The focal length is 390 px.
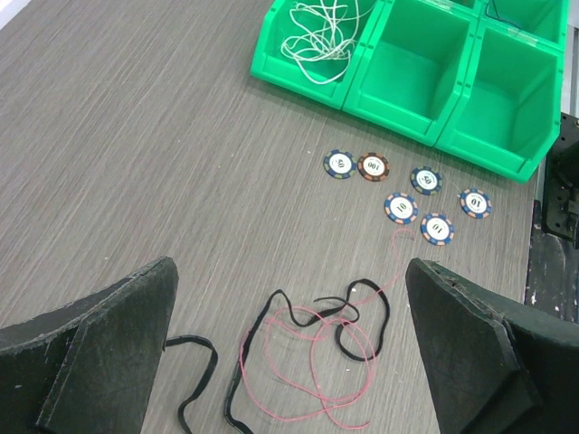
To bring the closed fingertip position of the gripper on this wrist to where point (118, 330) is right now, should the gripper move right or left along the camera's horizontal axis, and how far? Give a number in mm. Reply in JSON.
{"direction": "left", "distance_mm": 46}

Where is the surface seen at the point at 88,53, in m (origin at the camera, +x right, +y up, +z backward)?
(-0.253, 0.206, -0.499)

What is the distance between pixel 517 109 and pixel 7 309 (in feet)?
2.15

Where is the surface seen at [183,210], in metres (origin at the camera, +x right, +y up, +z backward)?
(-0.115, 0.007, -0.429)

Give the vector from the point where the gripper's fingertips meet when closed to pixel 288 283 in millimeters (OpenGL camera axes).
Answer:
(-4, -51, -260)

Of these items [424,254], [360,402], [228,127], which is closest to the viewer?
[360,402]

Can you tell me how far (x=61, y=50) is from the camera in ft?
1.63

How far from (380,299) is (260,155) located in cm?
21.5

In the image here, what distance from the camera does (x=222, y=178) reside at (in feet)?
1.48

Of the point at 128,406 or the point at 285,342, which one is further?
the point at 285,342

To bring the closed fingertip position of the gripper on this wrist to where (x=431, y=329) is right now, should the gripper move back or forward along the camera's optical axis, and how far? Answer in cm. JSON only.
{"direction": "back", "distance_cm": 2.8}

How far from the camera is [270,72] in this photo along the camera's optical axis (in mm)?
476

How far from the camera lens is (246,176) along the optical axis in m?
0.45

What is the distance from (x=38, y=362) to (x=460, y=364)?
0.10 meters

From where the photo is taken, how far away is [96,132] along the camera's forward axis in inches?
17.93

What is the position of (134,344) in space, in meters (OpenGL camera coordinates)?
(-0.043, -0.035, -0.109)

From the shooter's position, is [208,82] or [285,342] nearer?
[285,342]

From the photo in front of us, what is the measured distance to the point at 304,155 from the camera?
475mm

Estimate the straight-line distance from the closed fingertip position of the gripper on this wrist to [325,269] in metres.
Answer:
0.28

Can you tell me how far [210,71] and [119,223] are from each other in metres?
0.23

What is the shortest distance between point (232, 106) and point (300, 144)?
0.325ft

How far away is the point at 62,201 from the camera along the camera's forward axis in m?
0.42

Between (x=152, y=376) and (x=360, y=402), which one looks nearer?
(x=152, y=376)

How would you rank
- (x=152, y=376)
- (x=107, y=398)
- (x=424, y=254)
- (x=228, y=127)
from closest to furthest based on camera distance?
(x=107, y=398) < (x=152, y=376) < (x=424, y=254) < (x=228, y=127)

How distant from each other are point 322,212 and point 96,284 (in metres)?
0.24

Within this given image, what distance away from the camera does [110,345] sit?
0.314 feet

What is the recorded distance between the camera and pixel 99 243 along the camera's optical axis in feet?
1.33
